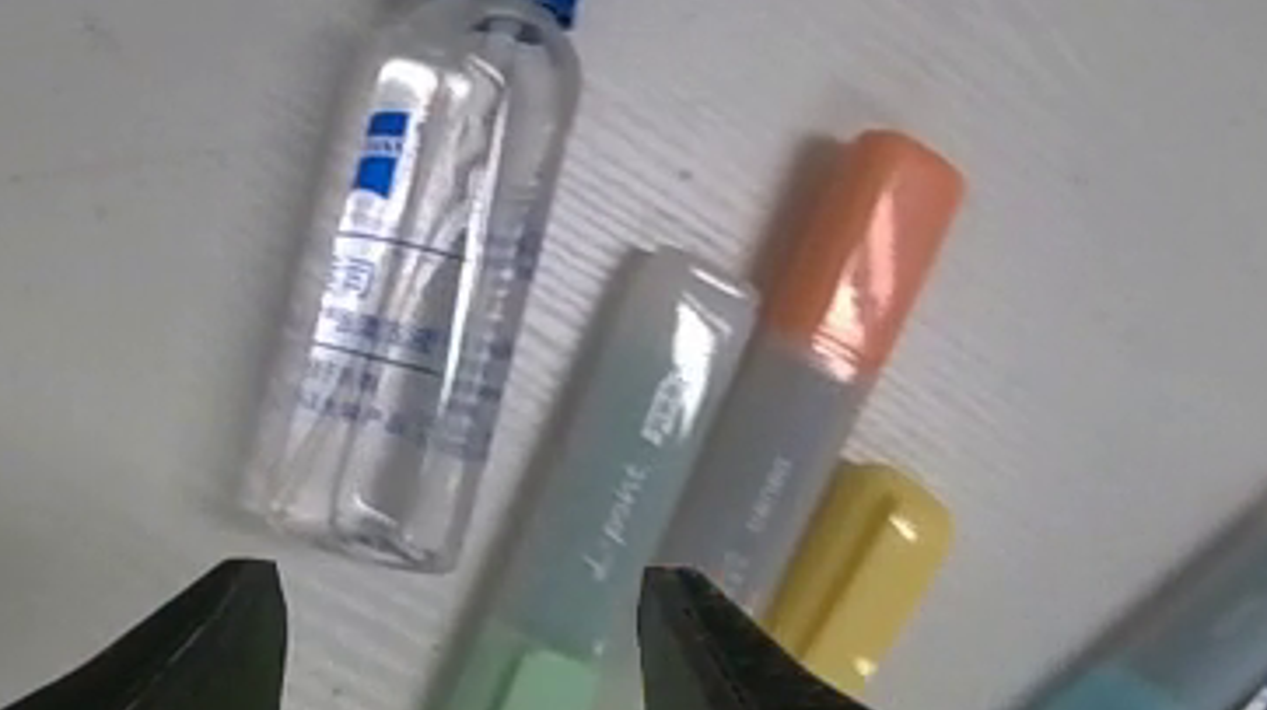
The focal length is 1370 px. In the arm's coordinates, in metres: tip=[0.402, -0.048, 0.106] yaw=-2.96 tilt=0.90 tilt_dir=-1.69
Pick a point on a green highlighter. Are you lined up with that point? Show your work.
Green highlighter: at (512, 704)
Going straight down, the gripper lands at: (306, 520)
Error right in the image ~ 0.034 m
Error up in the image ~ -0.033 m
Image right, in the arm's axes = (cos(yaw), sin(yaw)) = (cos(-2.96), sin(-2.96)) = (-0.984, -0.181)
Image up, in the arm's axes = (-sin(yaw), cos(yaw)) = (0.181, -0.984)
Move = error right * image right + error up * image up = 0.034 * (-0.984, -0.181) + (-0.033) * (0.181, -0.984) = (-0.039, 0.026) m
New position = tip + move = (0.402, -0.048) + (-0.039, 0.026) = (0.363, -0.022) m
Distance to move = sqrt((-0.039)**2 + 0.026**2) = 0.047 m
Lined up (within 0.02 m)? 0.047 >= 0.02, so no
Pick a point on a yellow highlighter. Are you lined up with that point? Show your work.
Yellow highlighter: at (876, 543)
Going straight down, the gripper lands at: (306, 520)
Error right in the image ~ 0.104 m
Error up in the image ~ -0.008 m
Image right, in the arm's axes = (cos(yaw), sin(yaw)) = (cos(-2.96), sin(-2.96)) = (-0.984, -0.181)
Image up, in the arm's axes = (-sin(yaw), cos(yaw)) = (0.181, -0.984)
Move = error right * image right + error up * image up = 0.104 * (-0.984, -0.181) + (-0.008) * (0.181, -0.984) = (-0.104, -0.011) m
New position = tip + move = (0.402, -0.048) + (-0.104, -0.011) = (0.298, -0.059) m
Distance to move = sqrt((-0.104)**2 + (-0.011)**2) = 0.105 m
Lined up (within 0.02 m)? 0.105 >= 0.02, so no
